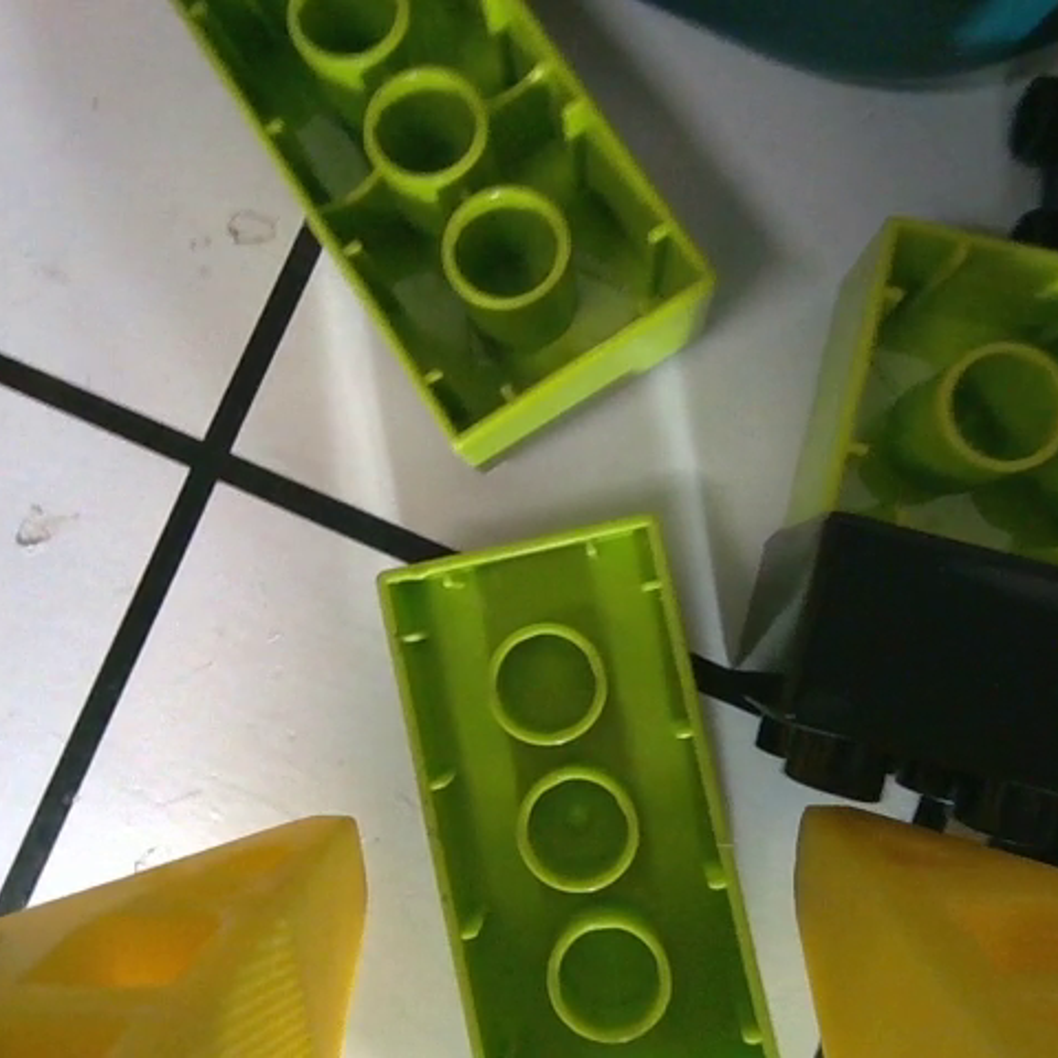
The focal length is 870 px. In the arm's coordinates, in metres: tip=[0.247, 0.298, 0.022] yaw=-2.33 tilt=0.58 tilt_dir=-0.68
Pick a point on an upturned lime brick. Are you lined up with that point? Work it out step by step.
Upturned lime brick: pixel (580, 794)
Going straight down, the gripper lands at: (576, 857)
Error right in the picture ≈ 0.000 m
Error up in the picture ≈ 0.006 m
Picture right, in the arm's axes = (cos(yaw), sin(yaw)) = (cos(-2.33), sin(-2.33)) = (-0.688, -0.725)
Picture up, in the arm's axes = (-sin(yaw), cos(yaw)) = (0.725, -0.688)
Move = error right * picture right + error up * picture up = 0.000 * (-0.688, -0.725) + 0.006 * (0.725, -0.688) = (0.004, -0.004) m
New position = tip + move = (0.247, 0.298) + (0.004, -0.004) = (0.251, 0.294) m
Length of the move = sqrt(0.004^2 + (-0.004)^2) = 0.006 m
Lined up (within 0.02 m)? 0.006 < 0.02, so yes
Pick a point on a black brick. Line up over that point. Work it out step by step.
Black brick: pixel (966, 662)
Going straight down, the gripper lands at: (576, 857)
Error right in the picture ≈ 0.036 m
Error up in the picture ≈ 0.020 m
Picture right, in the arm's axes = (cos(yaw), sin(yaw)) = (cos(-2.33), sin(-2.33)) = (-0.688, -0.725)
Picture up, in the arm's axes = (-sin(yaw), cos(yaw)) = (0.725, -0.688)
Move = error right * picture right + error up * picture up = 0.036 * (-0.688, -0.725) + 0.020 * (0.725, -0.688) = (-0.010, -0.040) m
New position = tip + move = (0.247, 0.298) + (-0.010, -0.040) = (0.237, 0.258) m
Length of the move = sqrt((-0.010)^2 + (-0.040)^2) = 0.041 m
Lined up before moving (within 0.02 m)? 0.041 >= 0.02, so no
